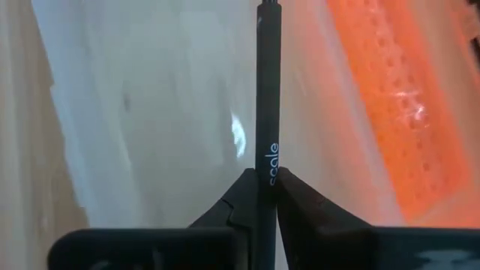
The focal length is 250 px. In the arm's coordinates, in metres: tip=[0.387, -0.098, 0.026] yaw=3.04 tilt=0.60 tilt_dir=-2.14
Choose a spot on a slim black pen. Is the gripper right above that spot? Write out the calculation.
Slim black pen: pixel (267, 97)
Going straight down, the gripper lands at: (239, 178)
Gap right in the image ≈ -0.004 m
Gap up in the image ≈ 0.032 m
Image right, in the arm's axes = (cos(yaw), sin(yaw)) = (cos(3.04), sin(3.04)) = (-0.995, 0.101)
Image up, in the arm's axes = (-sin(yaw), cos(yaw)) = (-0.101, -0.995)
Move = gap right * image right + gap up * image up = -0.004 * (-0.995, 0.101) + 0.032 * (-0.101, -0.995) = (0.001, -0.032) m
New position = tip + move = (0.387, -0.098) + (0.001, -0.032) = (0.388, -0.130) m
Distance to move = sqrt(0.001^2 + (-0.032)^2) = 0.032 m
Lined up (within 0.02 m)? 0.032 >= 0.02, so no
